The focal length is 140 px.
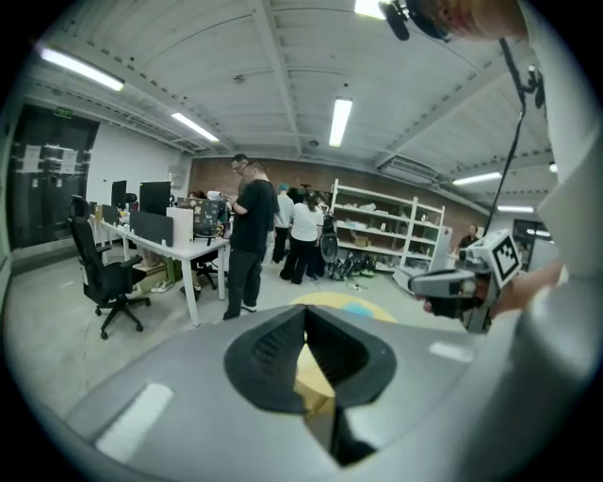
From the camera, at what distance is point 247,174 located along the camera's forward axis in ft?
3.997

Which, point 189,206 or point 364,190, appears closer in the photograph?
point 189,206

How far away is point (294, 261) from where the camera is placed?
7.303 feet

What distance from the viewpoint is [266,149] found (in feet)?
11.688

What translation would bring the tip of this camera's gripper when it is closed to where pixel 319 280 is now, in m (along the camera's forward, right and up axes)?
(2.404, 0.291, -0.784)

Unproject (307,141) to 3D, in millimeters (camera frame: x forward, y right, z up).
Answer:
(3077, 99, 2244)

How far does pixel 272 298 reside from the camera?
5.761 feet

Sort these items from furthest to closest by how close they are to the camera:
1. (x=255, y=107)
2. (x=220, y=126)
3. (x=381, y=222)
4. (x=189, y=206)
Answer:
(x=381, y=222) → (x=220, y=126) → (x=255, y=107) → (x=189, y=206)

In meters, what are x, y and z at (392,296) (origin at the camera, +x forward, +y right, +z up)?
(2.181, 1.588, -1.107)

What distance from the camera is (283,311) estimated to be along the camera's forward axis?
0.093 m

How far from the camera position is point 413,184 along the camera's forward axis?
11.133 ft

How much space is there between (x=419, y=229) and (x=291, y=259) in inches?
150.82

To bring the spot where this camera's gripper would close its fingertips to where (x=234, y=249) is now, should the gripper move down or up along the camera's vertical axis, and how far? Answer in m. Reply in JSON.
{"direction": "down", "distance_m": 0.083}

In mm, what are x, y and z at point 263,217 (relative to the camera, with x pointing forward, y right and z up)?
(1196, -346, 143)

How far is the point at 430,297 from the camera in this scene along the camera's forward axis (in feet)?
0.534

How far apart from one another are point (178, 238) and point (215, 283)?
112.9cm

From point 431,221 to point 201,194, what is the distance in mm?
5112

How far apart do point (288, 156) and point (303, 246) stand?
274.0cm

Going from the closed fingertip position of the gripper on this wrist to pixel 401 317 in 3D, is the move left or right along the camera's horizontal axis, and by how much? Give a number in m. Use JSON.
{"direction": "right", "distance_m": 1.372}

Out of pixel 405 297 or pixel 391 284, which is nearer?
pixel 405 297

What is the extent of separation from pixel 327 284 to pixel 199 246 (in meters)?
2.009

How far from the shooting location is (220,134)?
2760mm

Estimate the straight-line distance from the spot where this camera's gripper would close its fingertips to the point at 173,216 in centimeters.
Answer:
128.5

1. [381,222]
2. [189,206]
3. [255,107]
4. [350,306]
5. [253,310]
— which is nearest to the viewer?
[350,306]

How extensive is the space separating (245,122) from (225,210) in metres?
2.069

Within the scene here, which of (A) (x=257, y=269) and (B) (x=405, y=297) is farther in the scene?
(B) (x=405, y=297)

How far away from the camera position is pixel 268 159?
3665 millimetres
